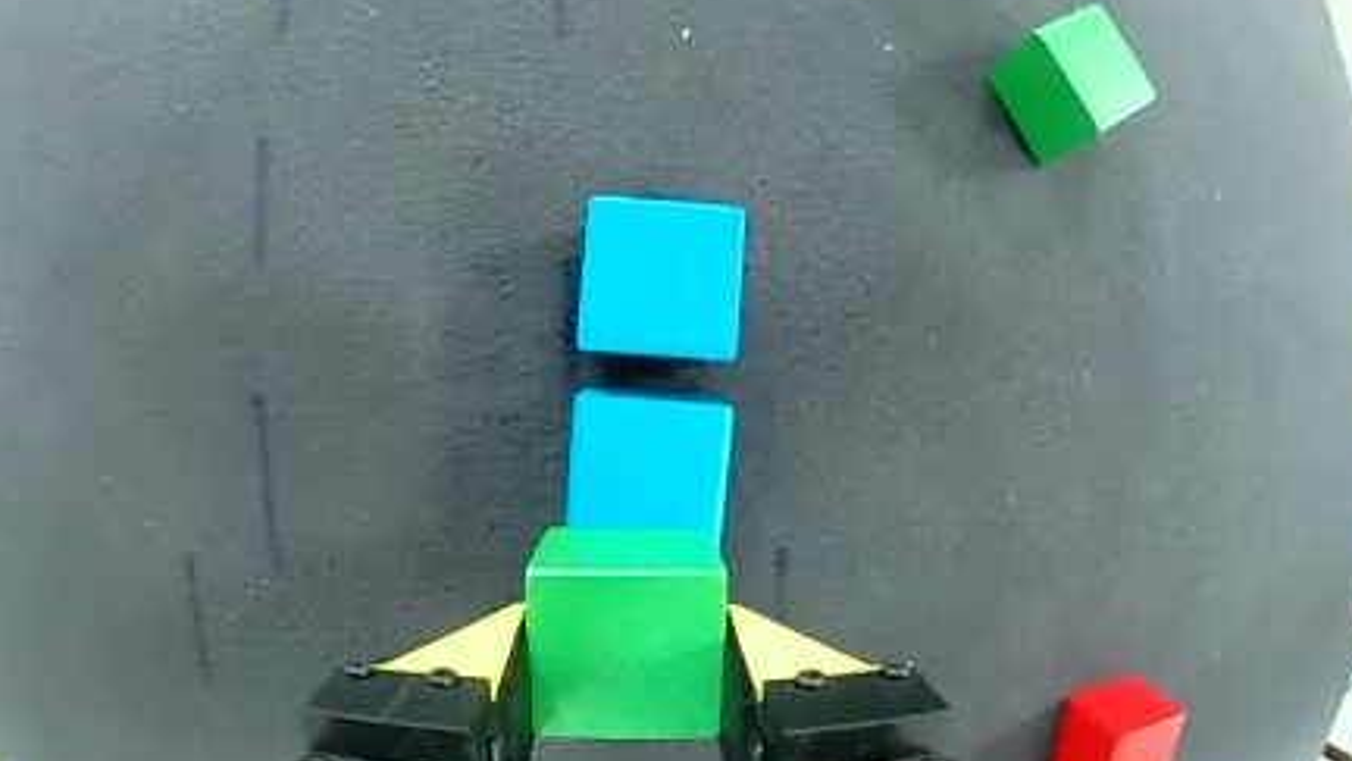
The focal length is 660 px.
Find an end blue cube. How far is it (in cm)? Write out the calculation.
Location: (661, 258)
Edge pixels: (582, 272), (741, 284)
Span in the image = sqrt((741 - 582)^2 + (284 - 272)^2) = 159 px
Actual span ≈ 3.0 cm
Depth = focal length * actual span / span in the image = 660 * 3.0 / 159 = 12.5 cm
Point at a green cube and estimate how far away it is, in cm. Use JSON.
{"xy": [1071, 82], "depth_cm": 12.0}
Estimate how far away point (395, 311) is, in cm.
15.3
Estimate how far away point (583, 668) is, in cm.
9.7
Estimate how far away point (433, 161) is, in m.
0.154
